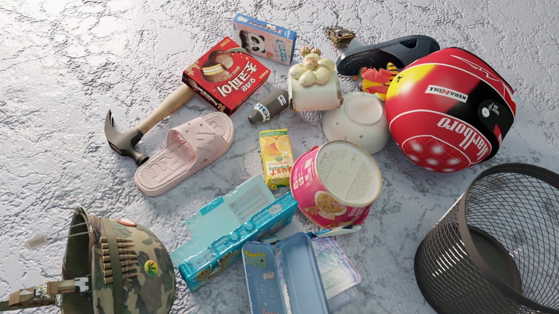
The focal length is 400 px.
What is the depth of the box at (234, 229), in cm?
70.9
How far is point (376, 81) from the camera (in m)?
0.90
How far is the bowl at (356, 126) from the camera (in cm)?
87.5
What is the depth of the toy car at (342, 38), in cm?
102.6
